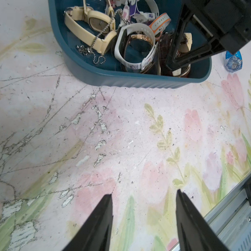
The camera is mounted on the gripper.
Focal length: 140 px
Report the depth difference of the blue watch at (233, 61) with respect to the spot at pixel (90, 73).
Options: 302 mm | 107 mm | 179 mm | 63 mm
179 mm

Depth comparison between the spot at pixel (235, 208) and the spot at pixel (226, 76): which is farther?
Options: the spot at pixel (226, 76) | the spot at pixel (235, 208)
the spot at pixel (226, 76)

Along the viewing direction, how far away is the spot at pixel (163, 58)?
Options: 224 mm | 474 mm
224 mm

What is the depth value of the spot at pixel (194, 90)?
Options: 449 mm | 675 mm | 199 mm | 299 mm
299 mm

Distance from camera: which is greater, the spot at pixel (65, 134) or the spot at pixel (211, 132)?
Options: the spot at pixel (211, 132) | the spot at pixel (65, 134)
the spot at pixel (211, 132)

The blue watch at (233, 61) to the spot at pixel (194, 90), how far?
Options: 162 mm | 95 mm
162 mm

